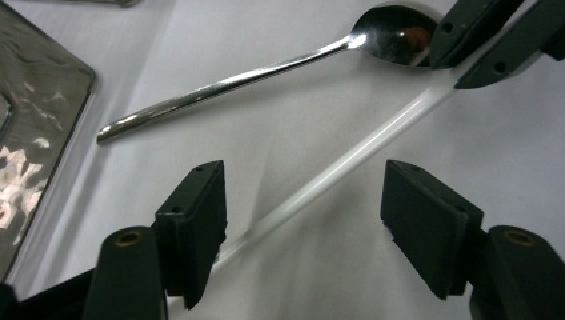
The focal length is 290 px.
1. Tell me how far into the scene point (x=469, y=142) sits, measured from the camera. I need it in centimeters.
11.9 centimeters.
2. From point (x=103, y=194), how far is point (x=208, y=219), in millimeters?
94 millimeters.
